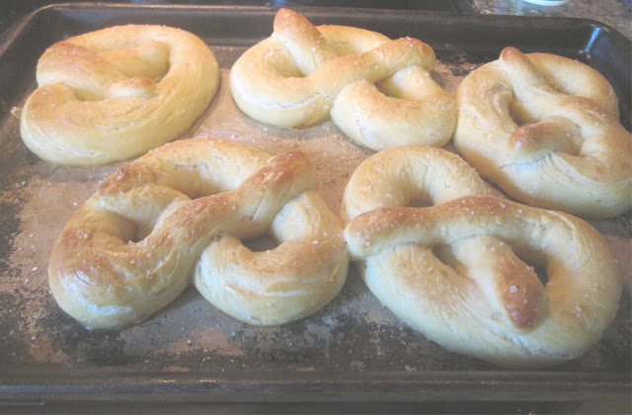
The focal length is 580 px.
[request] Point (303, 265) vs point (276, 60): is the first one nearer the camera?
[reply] Yes.
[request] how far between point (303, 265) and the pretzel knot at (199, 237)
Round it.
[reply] Roughly 6 cm.
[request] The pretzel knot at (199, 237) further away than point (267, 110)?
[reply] No.
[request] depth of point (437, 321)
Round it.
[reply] Roughly 28 cm.
